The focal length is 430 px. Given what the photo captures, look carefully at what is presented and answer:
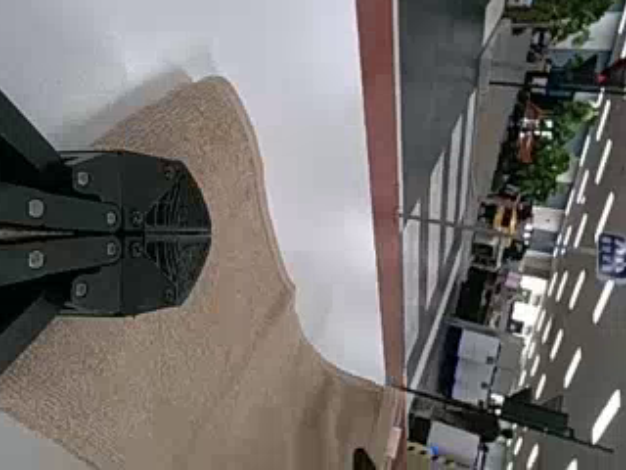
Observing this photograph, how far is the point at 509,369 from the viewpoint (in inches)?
331.97

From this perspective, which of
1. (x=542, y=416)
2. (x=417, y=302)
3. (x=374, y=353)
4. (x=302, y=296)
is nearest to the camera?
(x=302, y=296)

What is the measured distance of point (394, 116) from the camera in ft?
10.47

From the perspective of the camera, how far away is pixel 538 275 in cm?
916.1

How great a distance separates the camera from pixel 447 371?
8154 mm

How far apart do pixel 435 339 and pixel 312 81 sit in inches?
278.37

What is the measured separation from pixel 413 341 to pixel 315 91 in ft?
17.74

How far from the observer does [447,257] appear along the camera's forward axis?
631.7 centimetres

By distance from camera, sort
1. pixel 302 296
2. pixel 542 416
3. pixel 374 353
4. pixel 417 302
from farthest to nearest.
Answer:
pixel 417 302 → pixel 542 416 → pixel 374 353 → pixel 302 296

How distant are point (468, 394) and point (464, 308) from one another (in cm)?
177.3

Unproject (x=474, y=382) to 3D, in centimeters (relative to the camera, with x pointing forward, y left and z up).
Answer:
(797.1, -314.6, -287.7)

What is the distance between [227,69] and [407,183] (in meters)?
3.65

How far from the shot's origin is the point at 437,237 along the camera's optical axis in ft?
17.56

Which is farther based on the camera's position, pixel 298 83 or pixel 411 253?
pixel 411 253

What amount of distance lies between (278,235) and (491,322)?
375.71 inches

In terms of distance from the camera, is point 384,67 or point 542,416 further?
point 542,416

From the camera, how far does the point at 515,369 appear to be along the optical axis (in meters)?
8.41

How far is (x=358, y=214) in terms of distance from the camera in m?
0.52

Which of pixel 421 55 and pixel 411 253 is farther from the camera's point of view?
pixel 411 253

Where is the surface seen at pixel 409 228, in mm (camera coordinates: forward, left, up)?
(4151, -970, 68)

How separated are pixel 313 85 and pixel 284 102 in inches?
1.82

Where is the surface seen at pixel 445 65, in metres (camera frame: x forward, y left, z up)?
(4.144, -1.335, 1.708)

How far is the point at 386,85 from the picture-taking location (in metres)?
2.93
